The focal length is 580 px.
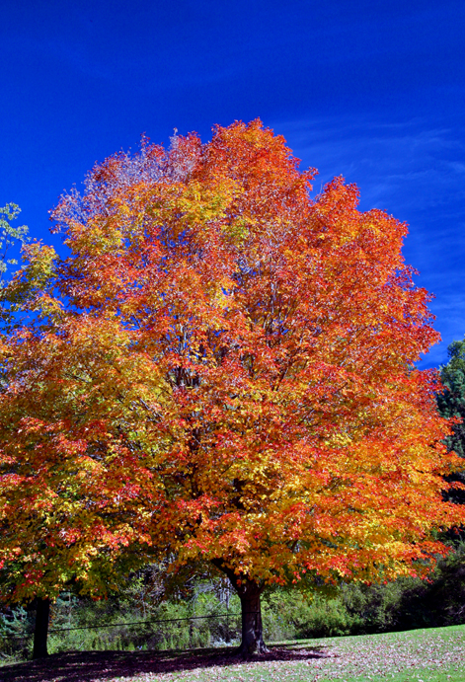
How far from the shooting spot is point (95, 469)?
34.9ft

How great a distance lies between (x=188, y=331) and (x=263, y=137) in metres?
7.19

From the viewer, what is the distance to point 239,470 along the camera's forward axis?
37.1 feet

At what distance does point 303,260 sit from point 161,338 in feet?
12.5

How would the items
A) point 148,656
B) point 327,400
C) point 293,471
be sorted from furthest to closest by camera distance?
point 148,656
point 327,400
point 293,471

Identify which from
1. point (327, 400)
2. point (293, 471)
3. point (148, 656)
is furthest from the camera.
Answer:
point (148, 656)

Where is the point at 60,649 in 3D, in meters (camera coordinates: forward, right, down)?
(24.01, -7.28, 13.10)

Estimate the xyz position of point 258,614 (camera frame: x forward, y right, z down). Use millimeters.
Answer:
(15007, 670, 7160)

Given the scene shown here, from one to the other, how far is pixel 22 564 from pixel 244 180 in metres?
12.2

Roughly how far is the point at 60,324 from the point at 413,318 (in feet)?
27.8

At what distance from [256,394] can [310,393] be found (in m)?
1.28

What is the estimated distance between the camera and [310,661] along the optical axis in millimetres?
13140

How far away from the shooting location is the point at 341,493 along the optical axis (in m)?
11.2

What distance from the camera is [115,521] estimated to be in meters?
12.4

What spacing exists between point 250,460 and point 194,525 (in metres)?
2.11

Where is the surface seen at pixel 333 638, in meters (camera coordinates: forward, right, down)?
(21.22, 3.71, 10.96)

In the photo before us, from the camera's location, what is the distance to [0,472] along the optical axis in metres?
14.1

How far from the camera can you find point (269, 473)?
40.9 ft

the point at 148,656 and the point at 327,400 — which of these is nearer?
the point at 327,400

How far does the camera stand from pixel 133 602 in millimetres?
24308

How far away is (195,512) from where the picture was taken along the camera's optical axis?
36.4ft

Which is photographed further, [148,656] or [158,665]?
[148,656]

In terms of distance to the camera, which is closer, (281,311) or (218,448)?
(218,448)
